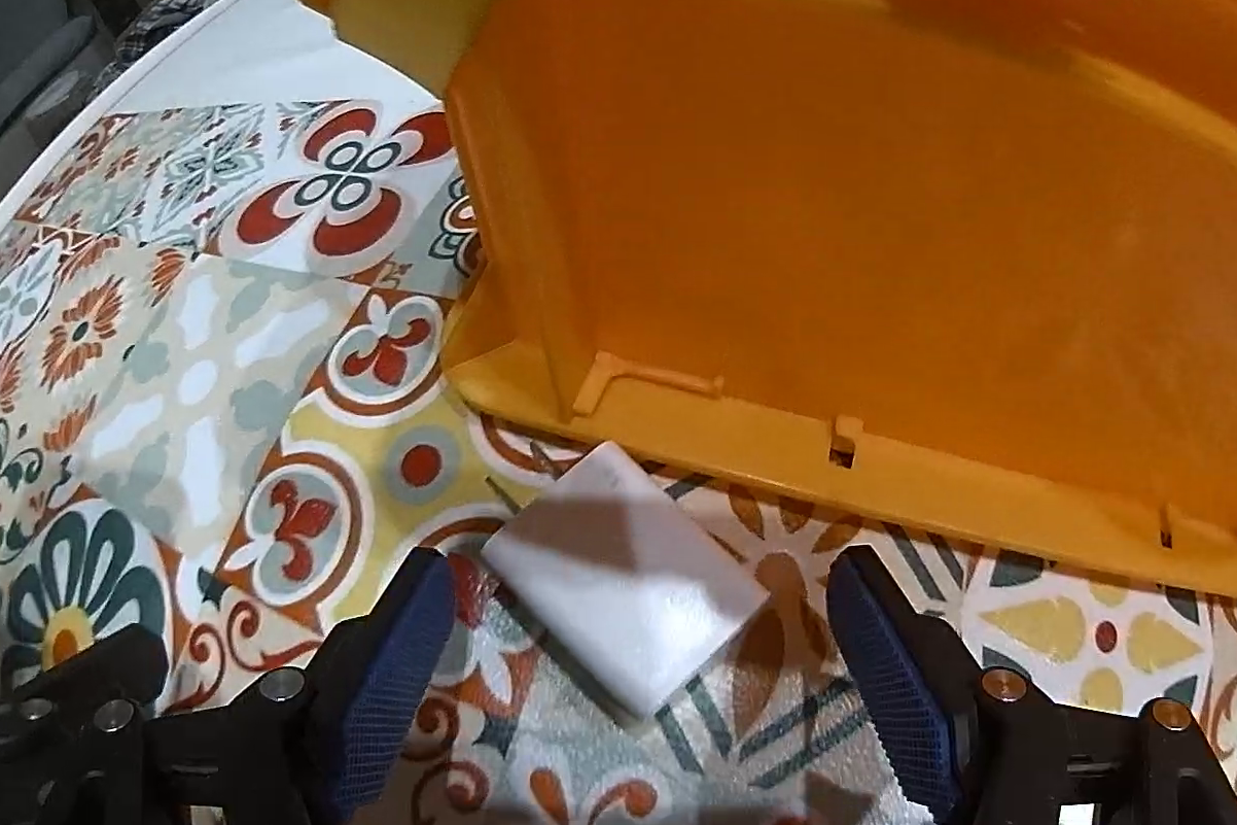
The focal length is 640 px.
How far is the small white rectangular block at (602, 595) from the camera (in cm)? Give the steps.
Actual size ≈ 3.5 cm
Edges: (557, 640), (688, 514)
Size in pixels = √((688 - 557)² + (640 - 514)²) = 182 px
Depth = focal length × actual size / size in pixels = 640 × 3.5 / 182 = 12.3 cm
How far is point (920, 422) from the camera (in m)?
0.126
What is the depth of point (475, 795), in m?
0.112
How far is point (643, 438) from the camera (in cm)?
13.8
